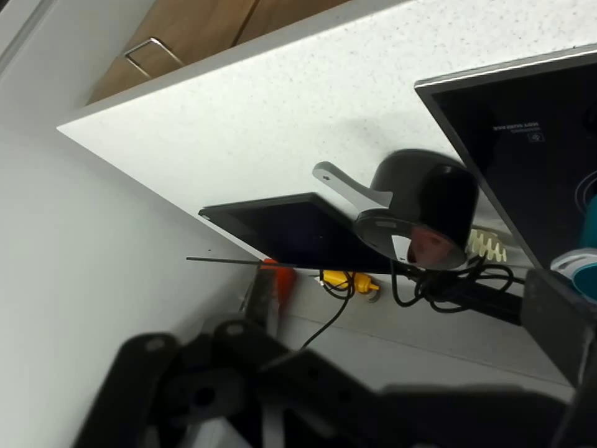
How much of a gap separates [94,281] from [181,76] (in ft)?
1.91

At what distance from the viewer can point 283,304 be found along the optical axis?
1126 millimetres

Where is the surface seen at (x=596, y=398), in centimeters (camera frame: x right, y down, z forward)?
(5.5, 3.2, 8.2)

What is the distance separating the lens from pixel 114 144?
2.577ft

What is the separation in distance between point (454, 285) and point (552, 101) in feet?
1.19

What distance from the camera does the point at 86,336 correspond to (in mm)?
933

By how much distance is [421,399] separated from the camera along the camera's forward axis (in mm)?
93

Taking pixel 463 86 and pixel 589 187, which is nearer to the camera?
pixel 463 86

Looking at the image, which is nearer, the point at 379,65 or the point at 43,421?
the point at 379,65

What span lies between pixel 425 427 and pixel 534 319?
3.54 inches

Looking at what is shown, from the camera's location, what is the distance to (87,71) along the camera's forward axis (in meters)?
0.89

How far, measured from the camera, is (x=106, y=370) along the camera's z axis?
0.97 metres

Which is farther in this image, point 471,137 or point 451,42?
point 471,137

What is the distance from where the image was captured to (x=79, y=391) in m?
0.93

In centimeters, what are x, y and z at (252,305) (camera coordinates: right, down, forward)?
(-1.3, 2.3, 12.9)

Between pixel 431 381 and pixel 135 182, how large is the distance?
70.9 centimetres

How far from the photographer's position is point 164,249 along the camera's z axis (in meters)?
1.04

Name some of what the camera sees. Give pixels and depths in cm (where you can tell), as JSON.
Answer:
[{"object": "see-through lid", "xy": [376, 231]}, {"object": "red-pink watermelon plushie", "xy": [431, 245], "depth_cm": 43.9}, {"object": "little pot", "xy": [429, 187], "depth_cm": 43.1}]
